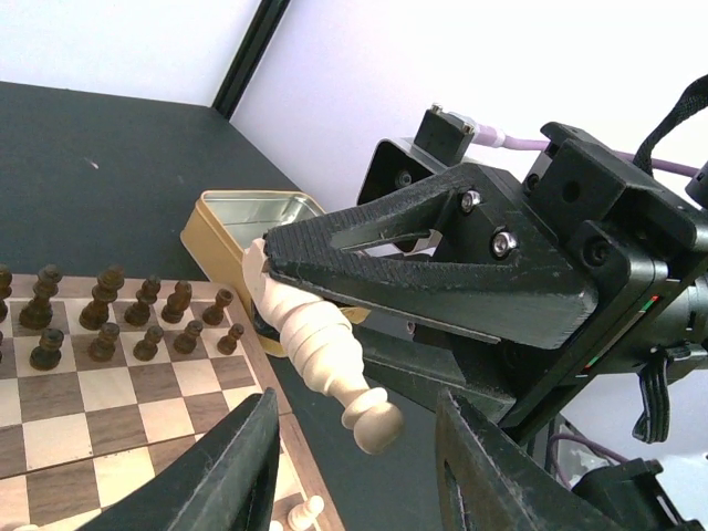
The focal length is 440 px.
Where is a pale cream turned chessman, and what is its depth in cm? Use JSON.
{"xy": [321, 345], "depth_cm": 10.1}
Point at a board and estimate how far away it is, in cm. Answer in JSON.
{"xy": [90, 428], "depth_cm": 25.5}
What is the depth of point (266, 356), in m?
0.377
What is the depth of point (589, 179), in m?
0.122
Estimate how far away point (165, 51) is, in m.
0.642
